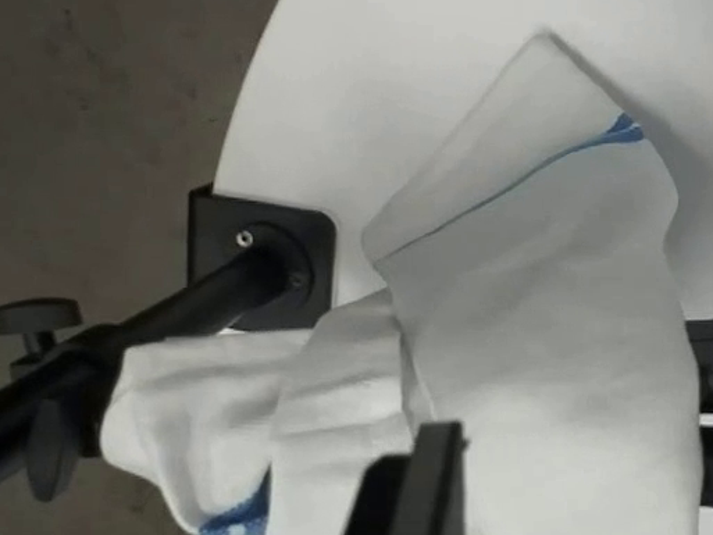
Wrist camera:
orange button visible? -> nope
From where this photo was taken, how far away is the towel at x=559, y=359? -> about 31.7 cm
Of pixel x=324, y=122 and pixel x=578, y=327, which sits deeper in the scene? -> pixel x=324, y=122
which is deeper pixel x=702, y=434 or pixel x=198, y=327 -> pixel x=198, y=327
